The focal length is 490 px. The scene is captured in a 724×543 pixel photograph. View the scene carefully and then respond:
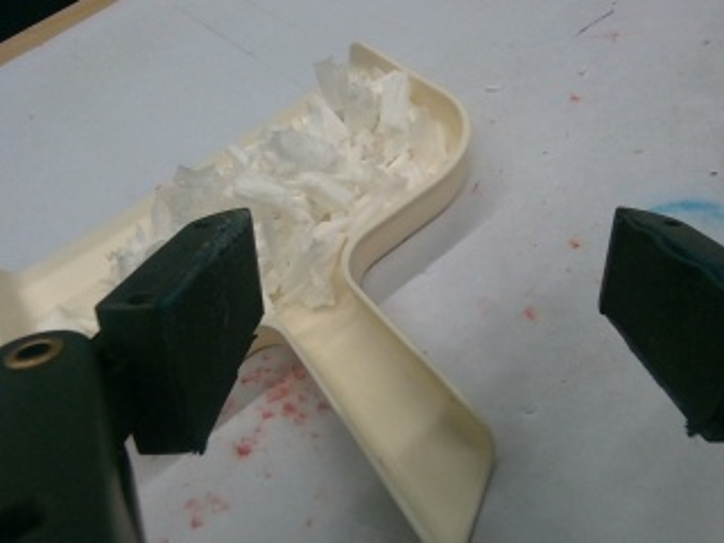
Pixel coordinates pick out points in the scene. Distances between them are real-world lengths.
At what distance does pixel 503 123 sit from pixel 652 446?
0.129 meters

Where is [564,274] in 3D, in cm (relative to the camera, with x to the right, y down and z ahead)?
(6.3, 0.1, 14.8)

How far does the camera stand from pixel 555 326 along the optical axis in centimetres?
13.9

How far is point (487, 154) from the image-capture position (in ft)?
0.604

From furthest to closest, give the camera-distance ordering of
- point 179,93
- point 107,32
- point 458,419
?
point 107,32
point 179,93
point 458,419

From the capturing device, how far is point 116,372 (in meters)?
0.073

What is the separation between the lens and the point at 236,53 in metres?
0.275

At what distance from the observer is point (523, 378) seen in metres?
0.133

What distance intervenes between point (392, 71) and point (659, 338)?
0.150 metres

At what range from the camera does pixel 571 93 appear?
191 millimetres

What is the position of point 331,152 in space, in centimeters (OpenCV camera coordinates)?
(-1.0, -4.1, 17.2)

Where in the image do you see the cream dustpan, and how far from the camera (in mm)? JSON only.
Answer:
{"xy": [381, 340], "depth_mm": 153}

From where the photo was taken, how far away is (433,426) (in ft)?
0.438

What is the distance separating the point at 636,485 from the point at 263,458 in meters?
0.098

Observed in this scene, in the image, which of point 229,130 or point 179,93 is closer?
point 229,130

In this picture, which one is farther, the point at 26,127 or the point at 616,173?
the point at 26,127

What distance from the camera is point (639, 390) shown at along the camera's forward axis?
12.3 cm
